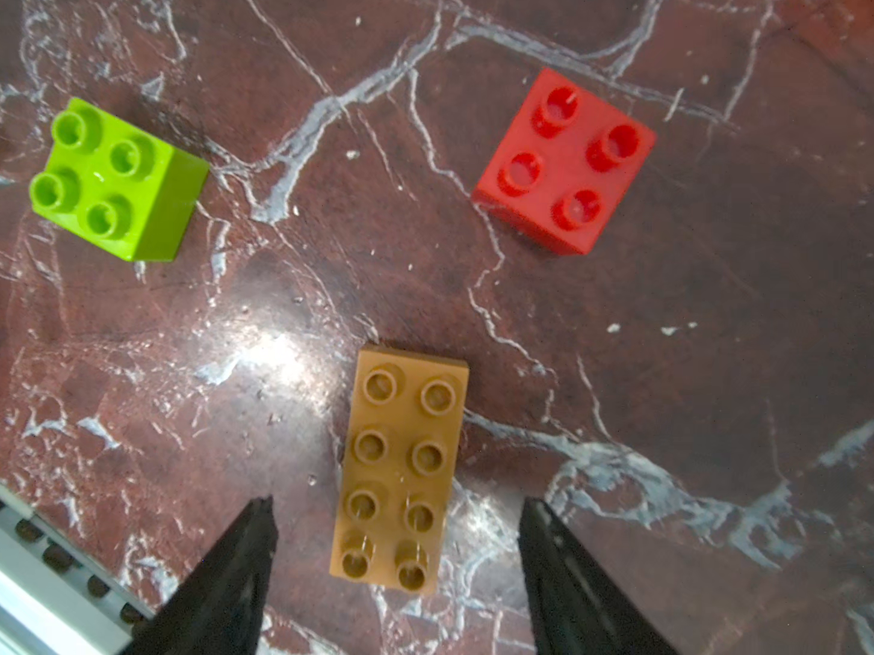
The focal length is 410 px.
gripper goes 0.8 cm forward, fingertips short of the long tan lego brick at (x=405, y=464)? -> Yes.
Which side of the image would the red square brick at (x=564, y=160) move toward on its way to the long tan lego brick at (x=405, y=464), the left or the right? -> Left.
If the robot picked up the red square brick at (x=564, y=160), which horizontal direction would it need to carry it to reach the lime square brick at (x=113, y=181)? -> Left.
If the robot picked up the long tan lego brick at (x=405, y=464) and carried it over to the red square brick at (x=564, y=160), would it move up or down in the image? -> Up.
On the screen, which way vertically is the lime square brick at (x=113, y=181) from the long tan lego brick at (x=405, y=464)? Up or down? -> Up.
